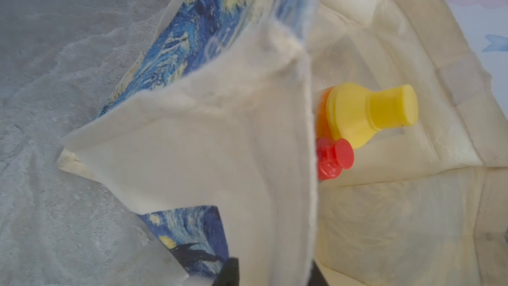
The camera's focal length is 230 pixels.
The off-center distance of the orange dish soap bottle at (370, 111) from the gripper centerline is 7.2cm to the right.
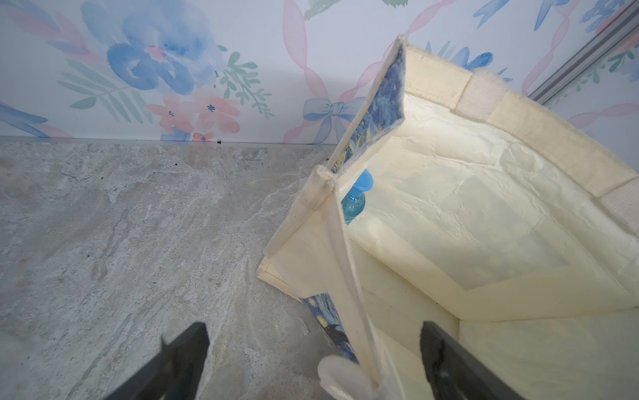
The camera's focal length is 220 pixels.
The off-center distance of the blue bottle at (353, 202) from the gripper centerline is 4.8cm to the right.
